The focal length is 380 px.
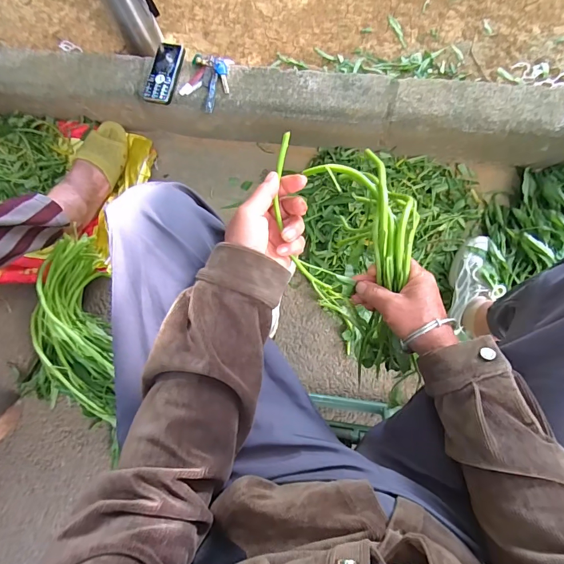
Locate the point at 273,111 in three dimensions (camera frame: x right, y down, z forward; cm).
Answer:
(-1.8, -34.2, 77.0)

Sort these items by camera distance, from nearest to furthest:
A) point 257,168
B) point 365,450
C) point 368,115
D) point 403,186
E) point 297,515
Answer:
point 297,515, point 365,450, point 368,115, point 403,186, point 257,168

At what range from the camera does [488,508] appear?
0.314 m

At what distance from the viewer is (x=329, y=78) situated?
0.751m

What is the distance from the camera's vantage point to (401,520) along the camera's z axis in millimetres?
304

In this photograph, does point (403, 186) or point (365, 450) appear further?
point (403, 186)

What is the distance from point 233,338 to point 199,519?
0.146 m

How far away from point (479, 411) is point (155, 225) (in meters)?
0.331

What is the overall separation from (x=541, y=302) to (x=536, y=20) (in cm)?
76.8

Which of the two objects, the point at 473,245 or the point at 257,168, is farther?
the point at 257,168

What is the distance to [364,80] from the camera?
0.741 m

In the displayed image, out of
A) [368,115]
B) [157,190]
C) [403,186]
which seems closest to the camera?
[157,190]

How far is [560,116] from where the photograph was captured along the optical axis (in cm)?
69.4

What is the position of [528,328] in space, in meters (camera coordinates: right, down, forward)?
(0.249, 0.047, 0.387)

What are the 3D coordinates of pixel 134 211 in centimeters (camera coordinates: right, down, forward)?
(-13.8, -6.6, 36.0)

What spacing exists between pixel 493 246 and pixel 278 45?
2.084 feet

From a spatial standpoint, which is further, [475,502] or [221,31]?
[221,31]

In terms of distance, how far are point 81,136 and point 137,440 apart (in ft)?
2.737

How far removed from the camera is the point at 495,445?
31.1 cm

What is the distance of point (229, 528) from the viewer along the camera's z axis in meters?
0.329

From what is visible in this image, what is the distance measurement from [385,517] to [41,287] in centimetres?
69.4

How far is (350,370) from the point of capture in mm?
793

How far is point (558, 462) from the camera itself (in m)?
0.302
